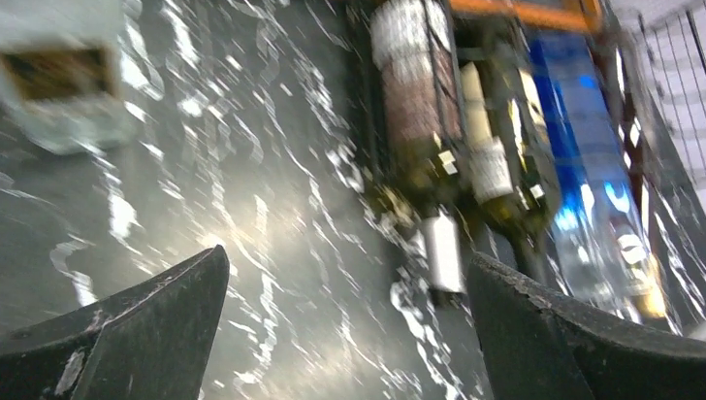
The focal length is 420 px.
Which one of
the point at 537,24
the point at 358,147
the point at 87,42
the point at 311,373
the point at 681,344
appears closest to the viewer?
the point at 681,344

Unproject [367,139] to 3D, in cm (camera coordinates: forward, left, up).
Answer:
(39.6, -1.3, 5.7)

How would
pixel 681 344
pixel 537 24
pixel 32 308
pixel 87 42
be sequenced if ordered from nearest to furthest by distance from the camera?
pixel 681 344 < pixel 87 42 < pixel 32 308 < pixel 537 24

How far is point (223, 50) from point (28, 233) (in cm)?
20.0

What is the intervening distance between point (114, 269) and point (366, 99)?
25.3 centimetres

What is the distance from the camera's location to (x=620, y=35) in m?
0.531

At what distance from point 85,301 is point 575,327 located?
11.67 inches

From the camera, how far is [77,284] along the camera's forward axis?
273mm

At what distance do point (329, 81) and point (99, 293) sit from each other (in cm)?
25.6

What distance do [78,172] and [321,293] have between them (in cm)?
19.9

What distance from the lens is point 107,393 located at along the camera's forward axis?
7.6 centimetres

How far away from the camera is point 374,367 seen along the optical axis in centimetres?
34.7

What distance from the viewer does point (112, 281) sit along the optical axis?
0.282 metres

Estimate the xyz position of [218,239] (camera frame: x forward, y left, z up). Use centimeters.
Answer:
(31.8, 10.2, -3.0)

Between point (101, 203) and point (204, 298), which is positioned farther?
point (101, 203)

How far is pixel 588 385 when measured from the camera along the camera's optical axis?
0.072m

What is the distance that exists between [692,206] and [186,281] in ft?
2.407

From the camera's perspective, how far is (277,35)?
38.1 cm

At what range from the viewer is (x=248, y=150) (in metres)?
0.344

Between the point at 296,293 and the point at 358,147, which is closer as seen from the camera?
the point at 296,293

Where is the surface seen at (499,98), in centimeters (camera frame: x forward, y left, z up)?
(38.0, -13.3, 9.2)

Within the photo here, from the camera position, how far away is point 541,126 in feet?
1.237
